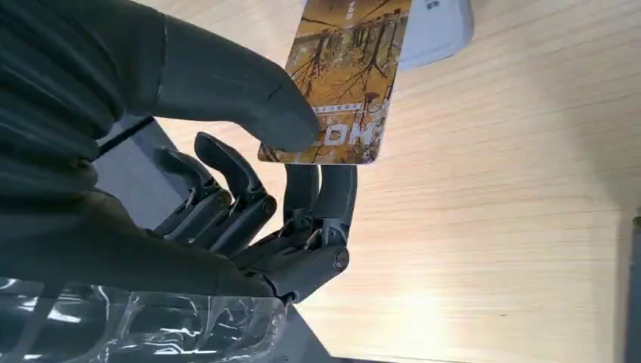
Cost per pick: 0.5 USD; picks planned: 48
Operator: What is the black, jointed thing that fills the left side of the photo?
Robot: A robotic hand
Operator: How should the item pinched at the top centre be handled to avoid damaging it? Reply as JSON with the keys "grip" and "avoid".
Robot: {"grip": "gentle pinch, flat against the faces", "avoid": "bending it or scratching the printed surface"}
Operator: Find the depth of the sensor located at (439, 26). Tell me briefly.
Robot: Looking through the camera, the sensor located at (439, 26) is about 19.0 cm away.
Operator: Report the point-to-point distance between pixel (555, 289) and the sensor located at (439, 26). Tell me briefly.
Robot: The real-world distance between pixel (555, 289) and the sensor located at (439, 26) is approximately 26.2 cm.
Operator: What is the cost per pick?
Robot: The cost per pick is 0.5 USD.
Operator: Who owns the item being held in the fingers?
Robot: Can't tell from the photo
